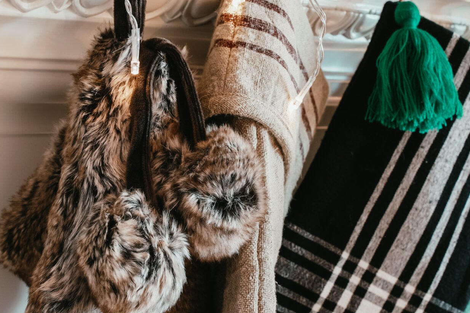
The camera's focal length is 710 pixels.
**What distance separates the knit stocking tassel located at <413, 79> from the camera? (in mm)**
514 millimetres.

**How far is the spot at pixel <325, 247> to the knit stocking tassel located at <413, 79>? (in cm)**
14.7 centimetres.

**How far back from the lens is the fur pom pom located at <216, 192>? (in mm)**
397 millimetres.

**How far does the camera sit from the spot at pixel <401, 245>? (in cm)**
56.1 centimetres.

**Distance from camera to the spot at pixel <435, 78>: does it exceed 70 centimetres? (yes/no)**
No.

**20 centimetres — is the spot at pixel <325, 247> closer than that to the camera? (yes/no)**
No.

